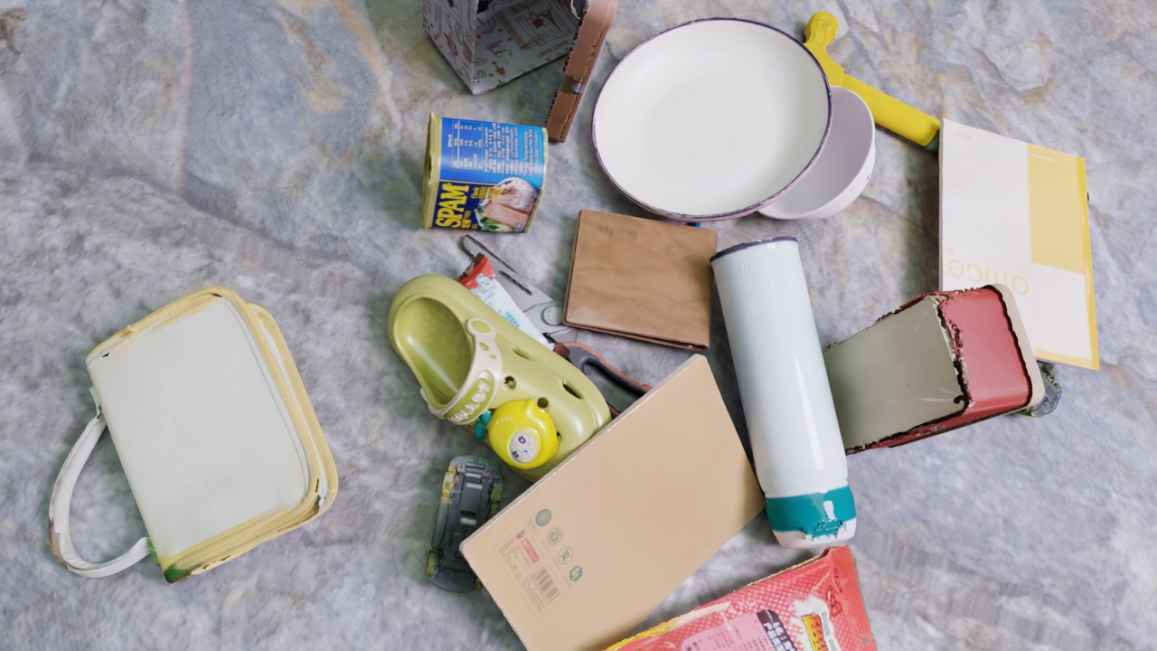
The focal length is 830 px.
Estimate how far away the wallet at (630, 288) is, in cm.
64.5
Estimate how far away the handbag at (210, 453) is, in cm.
54.3
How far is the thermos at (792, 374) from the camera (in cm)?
61.4
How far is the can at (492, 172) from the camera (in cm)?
61.6
